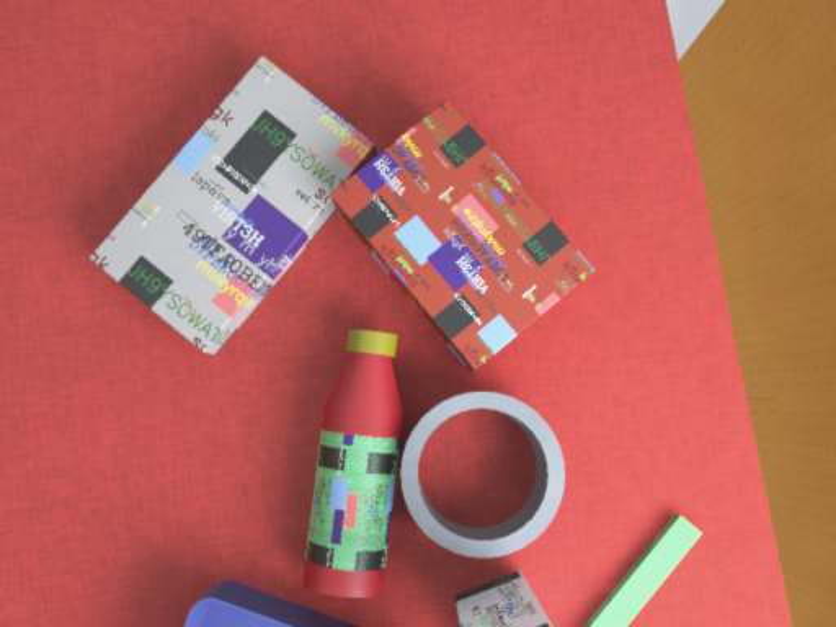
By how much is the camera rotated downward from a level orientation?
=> 84 degrees
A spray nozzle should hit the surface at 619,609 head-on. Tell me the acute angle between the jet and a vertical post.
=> 1 degree
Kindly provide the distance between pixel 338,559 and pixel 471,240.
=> 0.20 m
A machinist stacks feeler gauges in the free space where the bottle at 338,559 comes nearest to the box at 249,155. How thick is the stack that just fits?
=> 0.06 m
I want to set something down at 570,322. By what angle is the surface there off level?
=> 0 degrees
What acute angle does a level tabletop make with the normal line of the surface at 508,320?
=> 90 degrees
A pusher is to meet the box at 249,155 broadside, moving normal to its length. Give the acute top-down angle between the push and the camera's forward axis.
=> 51 degrees
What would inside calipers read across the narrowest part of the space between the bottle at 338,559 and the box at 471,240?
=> 0.02 m
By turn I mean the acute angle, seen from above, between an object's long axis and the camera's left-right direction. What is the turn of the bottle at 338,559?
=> 83 degrees
